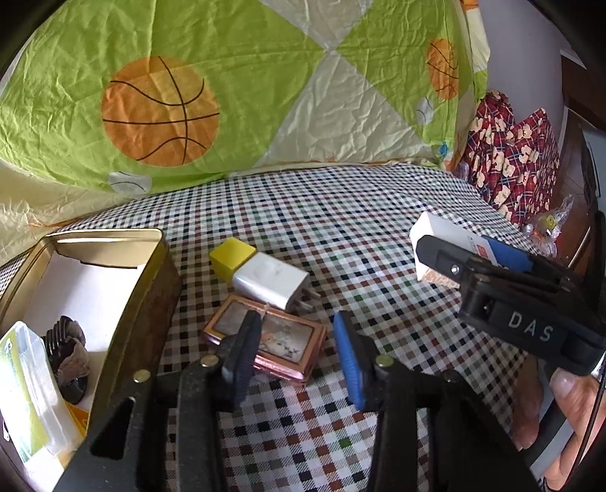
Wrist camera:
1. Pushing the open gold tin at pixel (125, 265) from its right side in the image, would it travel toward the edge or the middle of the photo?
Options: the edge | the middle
the edge
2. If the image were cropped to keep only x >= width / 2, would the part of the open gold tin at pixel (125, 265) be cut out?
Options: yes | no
yes
